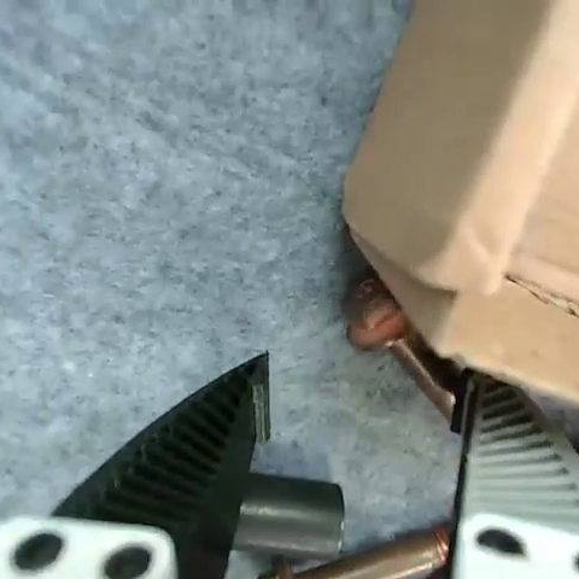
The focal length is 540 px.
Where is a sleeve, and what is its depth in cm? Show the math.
Position in the image: (291, 518)
Endpoints: (286, 556), (299, 477)
Size in pixels = √((299 - 286)² + (556 - 477)²) = 80 px
Actual size ≈ 1.8 cm
Distance = focal length × actual size / size in pixels = 540 × 1.8 / 80 = 12.2 cm
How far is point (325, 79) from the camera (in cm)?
11.5
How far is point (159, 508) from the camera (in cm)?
8.3
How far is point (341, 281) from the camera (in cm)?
12.7
